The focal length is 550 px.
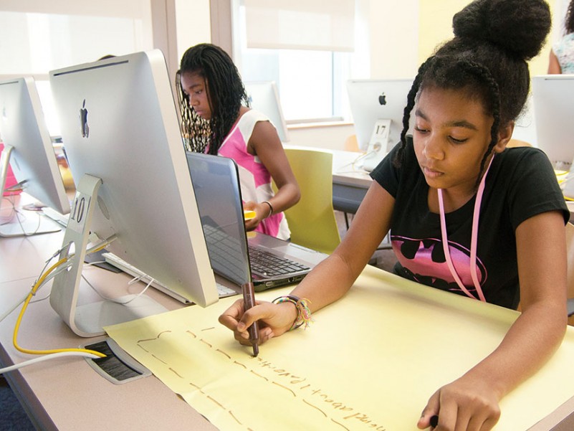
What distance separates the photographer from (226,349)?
853 millimetres

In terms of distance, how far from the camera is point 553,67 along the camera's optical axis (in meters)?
3.04

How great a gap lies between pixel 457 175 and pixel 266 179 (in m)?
1.08

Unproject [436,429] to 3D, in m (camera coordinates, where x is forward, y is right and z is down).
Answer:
(0.61, 0.17, 0.24)

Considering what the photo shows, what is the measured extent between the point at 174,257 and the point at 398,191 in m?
0.55

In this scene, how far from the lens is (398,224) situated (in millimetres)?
1170

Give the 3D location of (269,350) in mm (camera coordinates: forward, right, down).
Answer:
(847, -27, 208)

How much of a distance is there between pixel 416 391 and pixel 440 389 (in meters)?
0.07

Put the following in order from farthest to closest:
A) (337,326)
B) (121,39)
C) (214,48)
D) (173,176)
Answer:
1. (121,39)
2. (214,48)
3. (337,326)
4. (173,176)

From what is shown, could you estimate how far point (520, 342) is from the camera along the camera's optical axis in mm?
763

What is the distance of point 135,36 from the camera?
3691mm

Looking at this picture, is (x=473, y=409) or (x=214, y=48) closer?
(x=473, y=409)

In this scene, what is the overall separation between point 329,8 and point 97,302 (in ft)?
13.2

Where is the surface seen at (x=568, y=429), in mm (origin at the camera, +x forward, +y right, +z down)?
(648, 340, 259)

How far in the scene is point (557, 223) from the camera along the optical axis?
0.90m

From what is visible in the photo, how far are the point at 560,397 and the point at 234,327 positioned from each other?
0.46m

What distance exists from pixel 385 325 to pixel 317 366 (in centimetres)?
18

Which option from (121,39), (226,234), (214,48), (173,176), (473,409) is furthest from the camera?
(121,39)

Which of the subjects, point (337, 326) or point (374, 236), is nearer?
point (337, 326)

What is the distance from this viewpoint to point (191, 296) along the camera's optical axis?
0.83 m

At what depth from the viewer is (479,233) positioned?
1.05 meters

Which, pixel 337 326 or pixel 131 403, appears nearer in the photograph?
pixel 131 403

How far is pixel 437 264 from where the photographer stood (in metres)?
1.11
